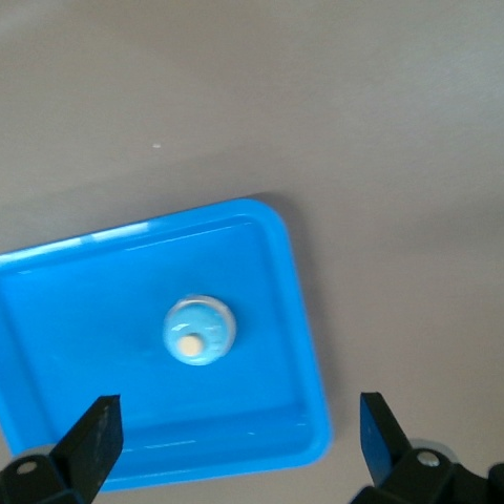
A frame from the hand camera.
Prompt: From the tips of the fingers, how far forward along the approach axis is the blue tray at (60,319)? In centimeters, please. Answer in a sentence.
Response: The blue tray at (60,319) lies ahead of the gripper tips, along the gripper axis, by 24.8 centimeters.

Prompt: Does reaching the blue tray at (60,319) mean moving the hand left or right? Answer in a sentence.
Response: For alignment with the blue tray at (60,319), the direction of travel is left.

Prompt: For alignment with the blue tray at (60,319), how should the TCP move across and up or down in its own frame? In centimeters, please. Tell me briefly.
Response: Move 19.8 centimeters left and 3.6 centimeters down.

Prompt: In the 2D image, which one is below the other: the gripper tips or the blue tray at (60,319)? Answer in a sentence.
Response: The gripper tips appear below the blue tray at (60,319) in the 2D image.

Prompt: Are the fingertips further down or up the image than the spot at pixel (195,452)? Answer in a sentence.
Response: In the image, the fingertips appear further up.

